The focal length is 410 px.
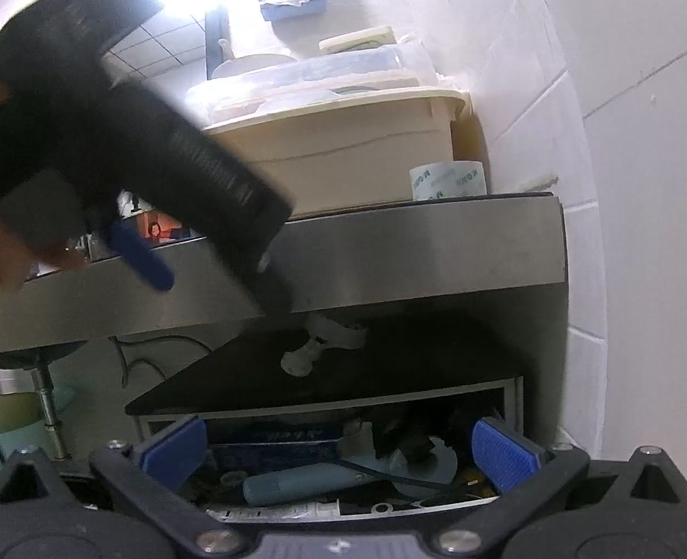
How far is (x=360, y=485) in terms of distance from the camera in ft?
1.407

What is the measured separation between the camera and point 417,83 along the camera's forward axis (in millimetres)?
541

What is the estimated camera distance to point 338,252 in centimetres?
31.6

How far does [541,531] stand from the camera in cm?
5.1

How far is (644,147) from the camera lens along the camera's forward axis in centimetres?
17.9

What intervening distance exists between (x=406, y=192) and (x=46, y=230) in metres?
0.456

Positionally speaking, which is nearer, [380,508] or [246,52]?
[380,508]

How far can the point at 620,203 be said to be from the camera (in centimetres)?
21.7

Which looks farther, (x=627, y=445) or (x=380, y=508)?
(x=380, y=508)

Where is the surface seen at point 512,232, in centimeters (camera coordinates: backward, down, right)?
(-30.5, -3.9, 13.4)

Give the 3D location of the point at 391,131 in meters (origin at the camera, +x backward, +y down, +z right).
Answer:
(-0.523, -0.201, 0.064)

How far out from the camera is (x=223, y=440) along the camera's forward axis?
1.690 ft

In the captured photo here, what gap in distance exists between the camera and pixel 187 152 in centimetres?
13.2

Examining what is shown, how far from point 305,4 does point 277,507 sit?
3.212ft

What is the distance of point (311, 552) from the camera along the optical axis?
49 millimetres

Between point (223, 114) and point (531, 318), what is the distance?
1.661ft

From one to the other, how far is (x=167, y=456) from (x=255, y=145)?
1.659 feet

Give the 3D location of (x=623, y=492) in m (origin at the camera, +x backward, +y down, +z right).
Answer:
(-0.061, 0.042, 0.058)

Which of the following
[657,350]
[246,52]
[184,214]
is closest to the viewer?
[184,214]

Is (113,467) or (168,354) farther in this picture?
(168,354)

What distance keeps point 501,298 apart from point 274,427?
34.8 cm

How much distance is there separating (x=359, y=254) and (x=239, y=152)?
316 millimetres

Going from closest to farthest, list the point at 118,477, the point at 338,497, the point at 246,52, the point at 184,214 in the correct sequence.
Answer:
the point at 118,477 < the point at 184,214 < the point at 338,497 < the point at 246,52
